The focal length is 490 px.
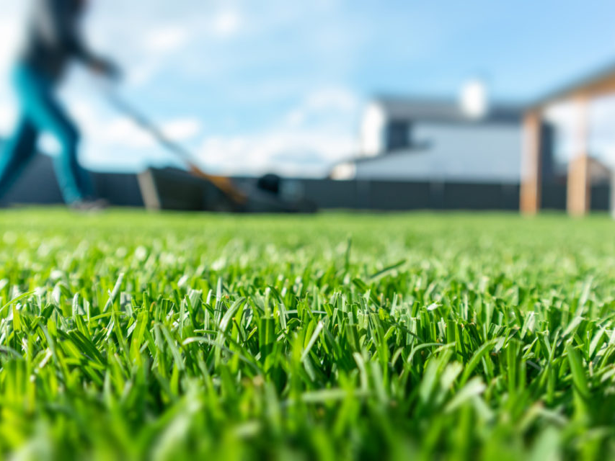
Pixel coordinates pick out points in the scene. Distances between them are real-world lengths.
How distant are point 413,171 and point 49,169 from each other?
17734mm

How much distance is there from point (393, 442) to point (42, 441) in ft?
0.67

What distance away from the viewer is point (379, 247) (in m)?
2.21

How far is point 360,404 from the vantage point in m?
0.39

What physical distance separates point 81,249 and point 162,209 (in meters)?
5.92

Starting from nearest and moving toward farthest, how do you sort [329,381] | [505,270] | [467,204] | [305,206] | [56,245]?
1. [329,381]
2. [505,270]
3. [56,245]
4. [305,206]
5. [467,204]

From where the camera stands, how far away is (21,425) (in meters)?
0.33

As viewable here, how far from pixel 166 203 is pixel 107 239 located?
5.30 m

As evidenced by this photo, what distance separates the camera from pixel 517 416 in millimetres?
414

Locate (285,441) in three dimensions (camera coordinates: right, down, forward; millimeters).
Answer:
(-15, 142, 328)

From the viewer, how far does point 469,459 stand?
12.8 inches

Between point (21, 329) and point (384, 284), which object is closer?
point (21, 329)

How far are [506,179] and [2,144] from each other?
27330 millimetres

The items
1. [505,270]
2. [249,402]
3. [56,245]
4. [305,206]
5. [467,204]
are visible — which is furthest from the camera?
[467,204]

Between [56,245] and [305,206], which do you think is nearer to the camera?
[56,245]

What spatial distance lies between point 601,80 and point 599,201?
13635 mm

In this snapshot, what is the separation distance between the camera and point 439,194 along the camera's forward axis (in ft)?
64.6

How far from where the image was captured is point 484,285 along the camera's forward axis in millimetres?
1073

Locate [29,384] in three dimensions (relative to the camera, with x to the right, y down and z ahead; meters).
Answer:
(-0.25, 0.14, 0.43)

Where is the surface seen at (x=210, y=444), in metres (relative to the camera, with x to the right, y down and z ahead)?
(-0.06, 0.13, 0.30)

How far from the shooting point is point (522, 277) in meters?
1.27

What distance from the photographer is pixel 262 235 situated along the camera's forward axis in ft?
9.27

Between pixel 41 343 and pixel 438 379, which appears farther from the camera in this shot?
pixel 41 343
